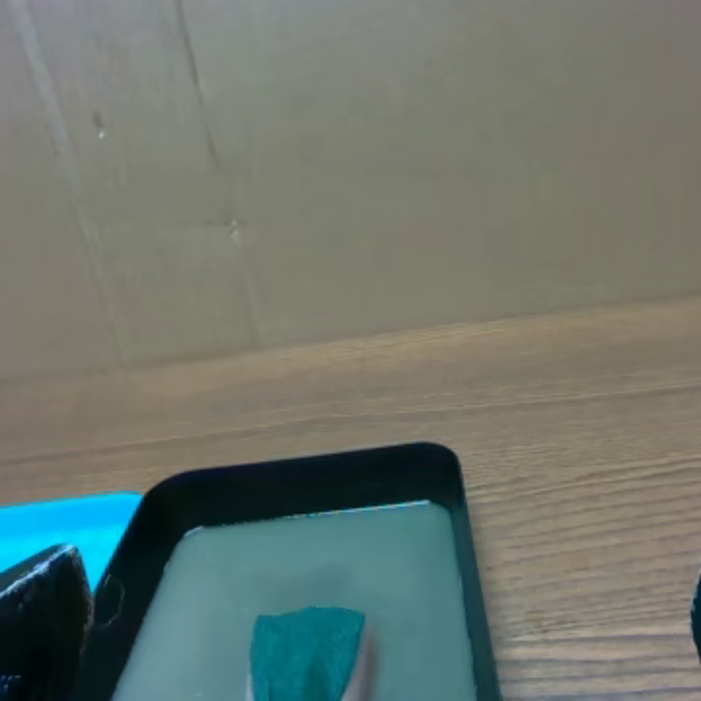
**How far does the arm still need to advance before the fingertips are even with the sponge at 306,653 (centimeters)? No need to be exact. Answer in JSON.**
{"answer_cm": 12}

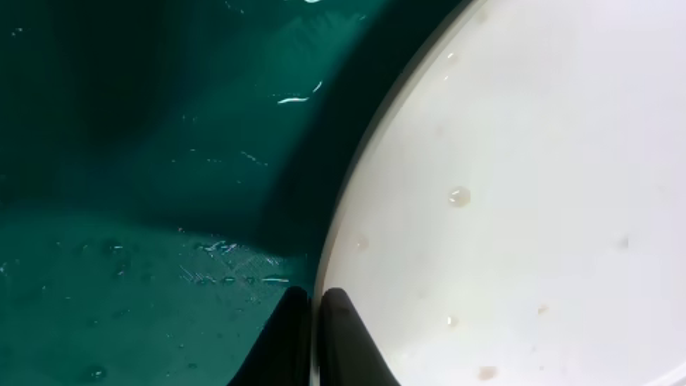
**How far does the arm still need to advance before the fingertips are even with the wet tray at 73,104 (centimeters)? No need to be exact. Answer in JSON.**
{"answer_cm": 1}

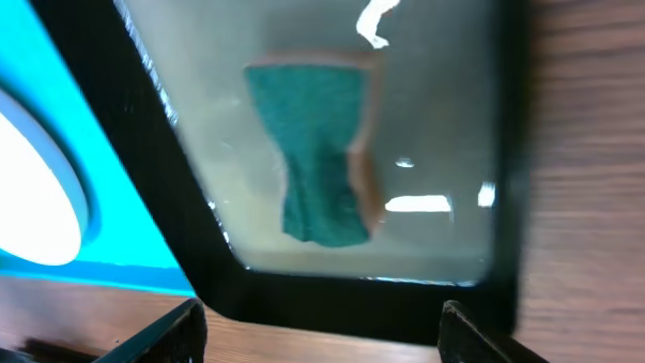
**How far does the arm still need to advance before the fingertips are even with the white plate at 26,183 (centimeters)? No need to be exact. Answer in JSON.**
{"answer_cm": 19}

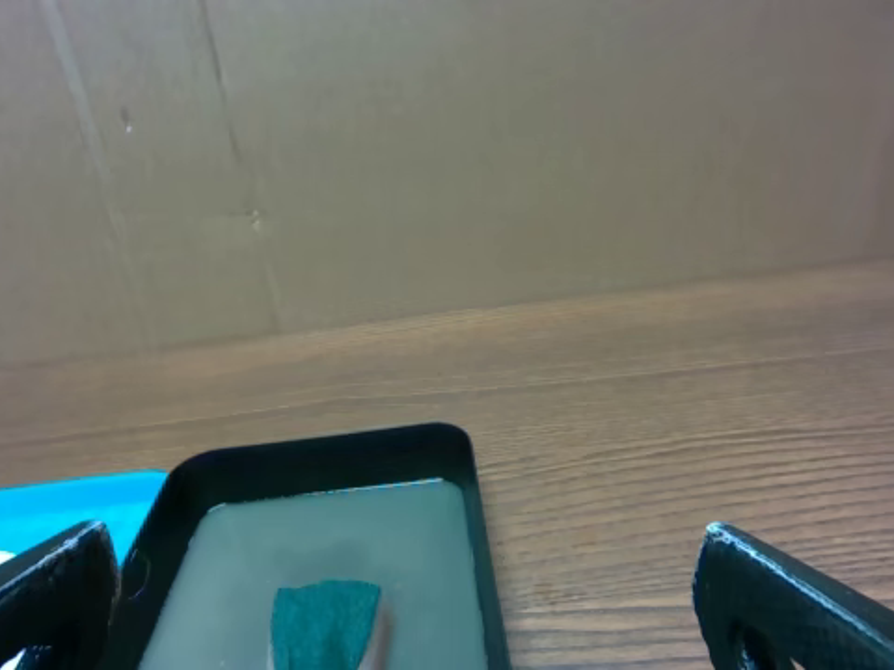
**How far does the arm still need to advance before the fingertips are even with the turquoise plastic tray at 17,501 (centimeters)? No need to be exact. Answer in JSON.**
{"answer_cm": 26}

